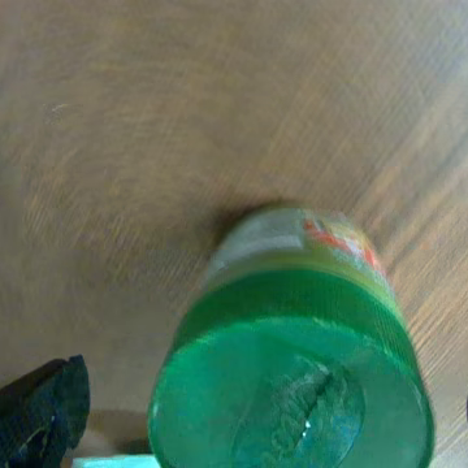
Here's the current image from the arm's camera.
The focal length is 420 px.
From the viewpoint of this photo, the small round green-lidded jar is 9 cm away.
